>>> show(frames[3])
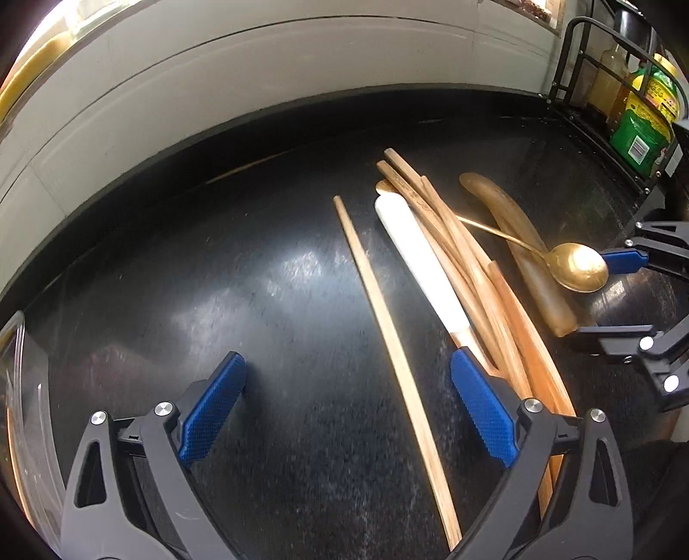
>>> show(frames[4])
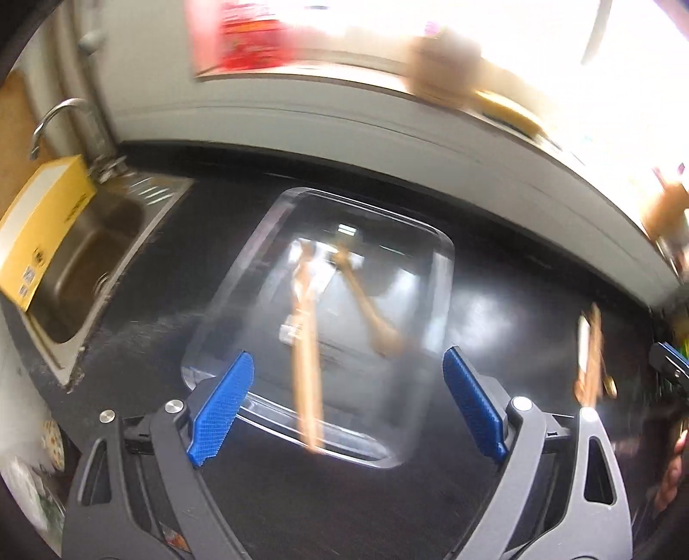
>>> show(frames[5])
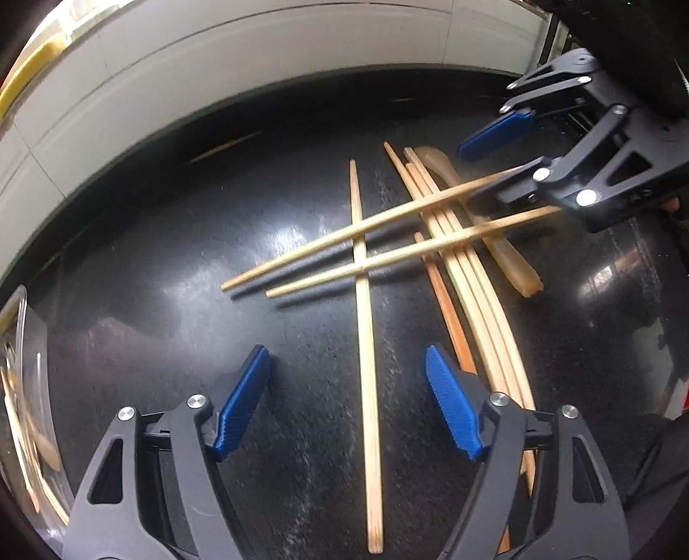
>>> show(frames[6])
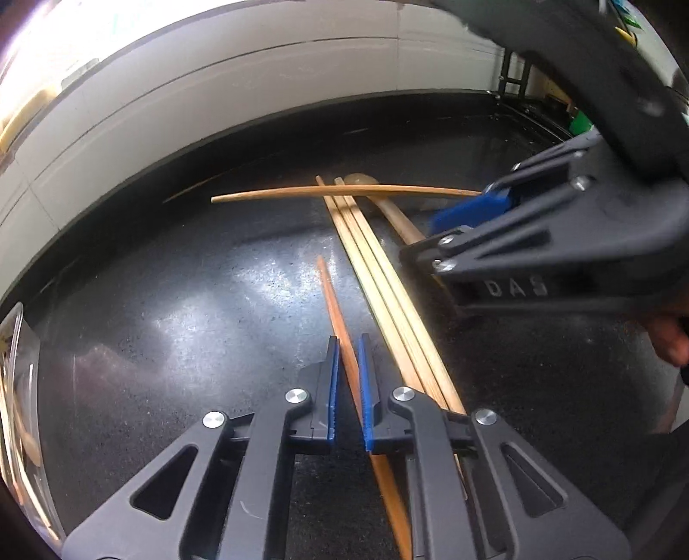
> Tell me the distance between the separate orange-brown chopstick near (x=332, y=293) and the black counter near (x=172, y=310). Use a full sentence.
Going straight from the separate orange-brown chopstick near (x=332, y=293) to the black counter near (x=172, y=310) covers 4.2 inches.
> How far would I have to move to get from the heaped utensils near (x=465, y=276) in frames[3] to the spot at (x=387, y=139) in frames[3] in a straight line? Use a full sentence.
The actual distance between the heaped utensils near (x=465, y=276) in frames[3] and the spot at (x=387, y=139) in frames[3] is close to 6.0 inches.
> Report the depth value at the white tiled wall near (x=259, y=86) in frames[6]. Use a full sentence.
From the lens, the white tiled wall near (x=259, y=86) in frames[6] is about 7.7 inches away.
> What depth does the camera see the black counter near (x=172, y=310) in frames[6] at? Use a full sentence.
From the lens, the black counter near (x=172, y=310) in frames[6] is about 5.7 inches away.
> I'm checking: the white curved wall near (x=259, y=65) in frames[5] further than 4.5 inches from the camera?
yes
